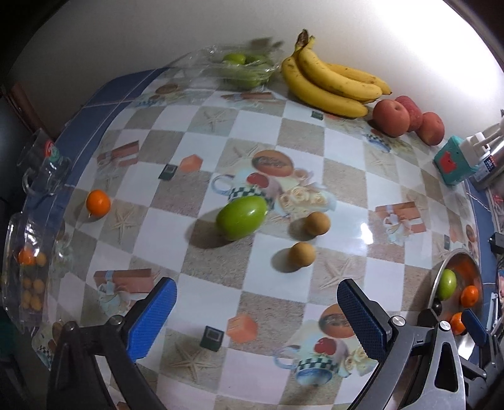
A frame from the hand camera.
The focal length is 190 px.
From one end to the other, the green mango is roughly 0.055 m.
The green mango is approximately 0.037 m in width.
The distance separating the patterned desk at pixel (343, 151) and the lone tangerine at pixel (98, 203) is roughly 0.338 m.
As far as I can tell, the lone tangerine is 0.182 m from the camera.
